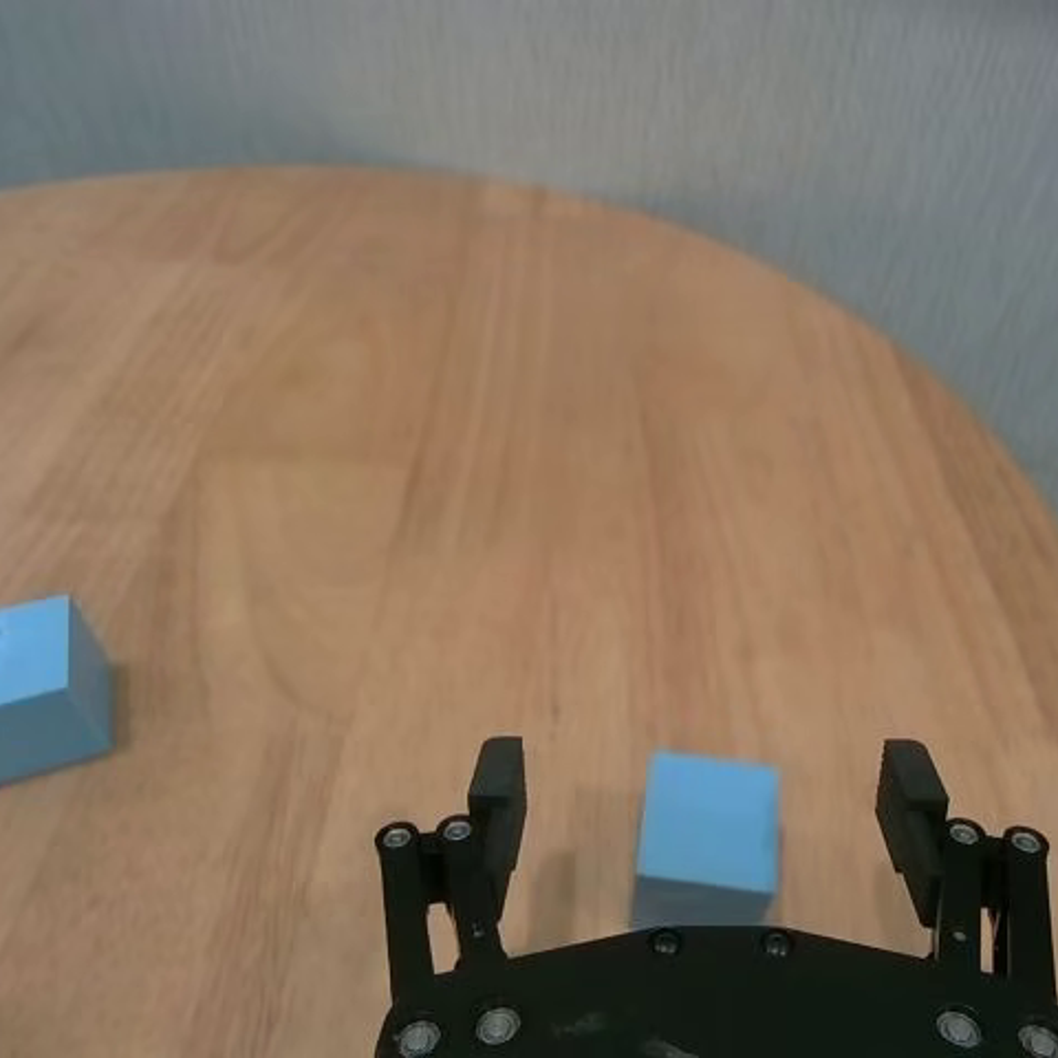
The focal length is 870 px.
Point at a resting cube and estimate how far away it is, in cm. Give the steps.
Position in the image: (25, 682)
Endpoints: (3, 610), (39, 771)
Apparent size = √((39 - 3)² + (771 - 610)²) = 165 px
Physical size ≈ 4.1 cm
Distance from the camera = focal length · physical size / apparent size = 870 · 4.1 / 165 = 21.6 cm
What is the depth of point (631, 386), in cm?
35.2
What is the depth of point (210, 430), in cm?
31.4
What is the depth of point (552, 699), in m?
0.245
